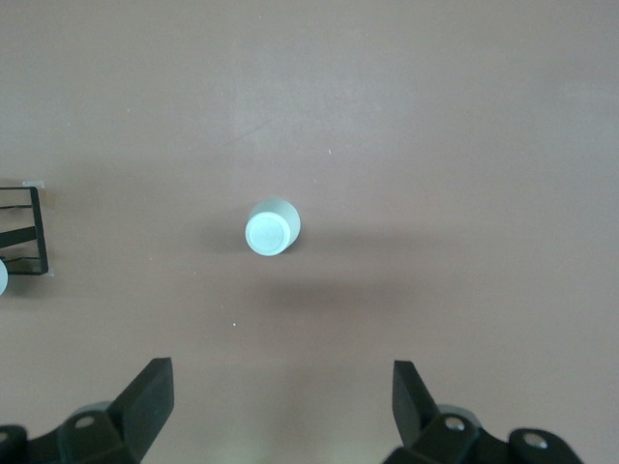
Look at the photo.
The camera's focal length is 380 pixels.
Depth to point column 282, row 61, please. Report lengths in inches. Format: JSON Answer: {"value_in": 19.9}
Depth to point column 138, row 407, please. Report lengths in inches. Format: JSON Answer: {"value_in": 4.7}
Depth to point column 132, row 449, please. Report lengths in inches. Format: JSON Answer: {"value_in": 4.8}
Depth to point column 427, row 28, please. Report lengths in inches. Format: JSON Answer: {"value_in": 19.5}
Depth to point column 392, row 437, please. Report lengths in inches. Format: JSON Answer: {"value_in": 24.1}
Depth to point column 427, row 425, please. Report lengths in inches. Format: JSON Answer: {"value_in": 4.4}
